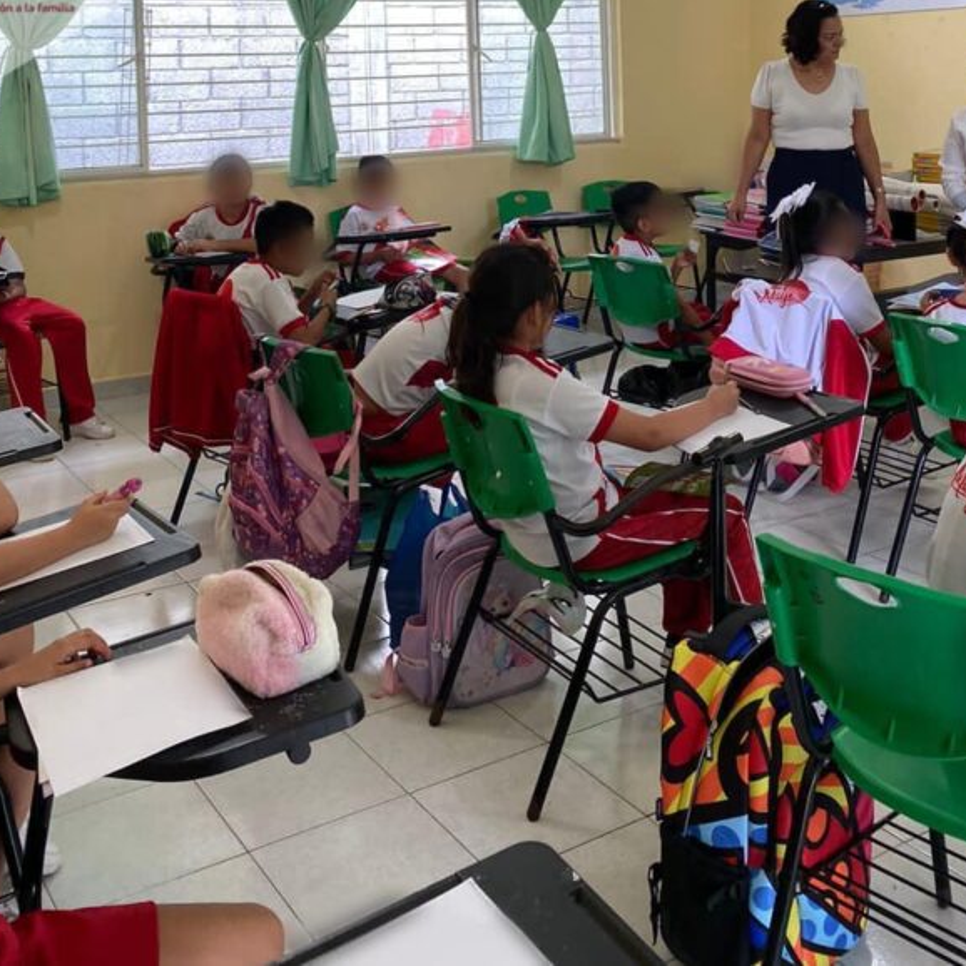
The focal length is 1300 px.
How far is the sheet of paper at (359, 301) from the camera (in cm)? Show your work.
Edges: (336, 310), (383, 298)
Real span: about 15.4 cm
Span in the image = sqrt((383 - 336)^2 + (310 - 298)^2) = 49 px
Distance = focal length * real span / span in the image = 1300 * 15.4 / 49 = 408.6 cm
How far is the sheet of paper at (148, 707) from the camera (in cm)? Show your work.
Edges: (38, 777), (250, 711)
Real span: about 22.1 cm
Span in the image = sqrt((250 - 38)^2 + (777 - 711)^2) = 222 px
Distance = focal length * real span / span in the image = 1300 * 22.1 / 222 = 129.4 cm
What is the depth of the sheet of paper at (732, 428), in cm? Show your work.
Edges: (678, 449), (787, 424)
Real span: about 20.2 cm
Span in the image = sqrt((787 - 678)^2 + (449 - 424)^2) = 112 px
Distance = focal length * real span / span in the image = 1300 * 20.2 / 112 = 234.5 cm
